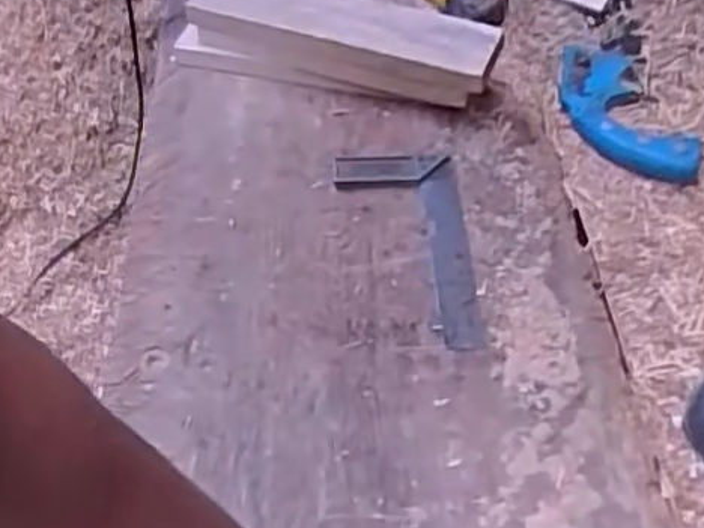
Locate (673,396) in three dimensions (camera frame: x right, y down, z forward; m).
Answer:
(0.210, 0.086, 0.599)

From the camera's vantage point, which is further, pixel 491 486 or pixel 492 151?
pixel 492 151

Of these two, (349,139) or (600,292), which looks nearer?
(600,292)

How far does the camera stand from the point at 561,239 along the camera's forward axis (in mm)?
679

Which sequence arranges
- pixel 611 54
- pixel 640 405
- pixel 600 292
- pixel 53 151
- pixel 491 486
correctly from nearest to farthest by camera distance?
pixel 491 486, pixel 640 405, pixel 600 292, pixel 611 54, pixel 53 151

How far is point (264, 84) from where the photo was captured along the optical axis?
776mm

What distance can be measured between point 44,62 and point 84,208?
25.3 centimetres

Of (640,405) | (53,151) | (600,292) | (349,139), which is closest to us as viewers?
(640,405)

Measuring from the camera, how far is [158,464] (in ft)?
1.002

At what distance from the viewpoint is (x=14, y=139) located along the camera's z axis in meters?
1.431

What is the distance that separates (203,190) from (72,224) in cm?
81.6

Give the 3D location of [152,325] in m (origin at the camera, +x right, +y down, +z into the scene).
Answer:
(-0.145, 0.045, 0.618)

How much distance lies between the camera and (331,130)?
0.744 meters

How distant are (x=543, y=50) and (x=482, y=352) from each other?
13.93 inches

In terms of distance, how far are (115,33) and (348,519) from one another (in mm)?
969

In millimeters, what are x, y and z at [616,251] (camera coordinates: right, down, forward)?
(201, -10, 688)

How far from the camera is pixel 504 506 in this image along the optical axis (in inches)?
20.95

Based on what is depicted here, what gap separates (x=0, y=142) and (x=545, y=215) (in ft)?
3.572

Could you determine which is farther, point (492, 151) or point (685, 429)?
point (492, 151)

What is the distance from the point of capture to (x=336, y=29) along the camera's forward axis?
0.718 m

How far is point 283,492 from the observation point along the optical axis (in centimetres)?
53.5

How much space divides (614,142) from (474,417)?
302 millimetres

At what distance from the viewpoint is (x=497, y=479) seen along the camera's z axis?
1.781ft
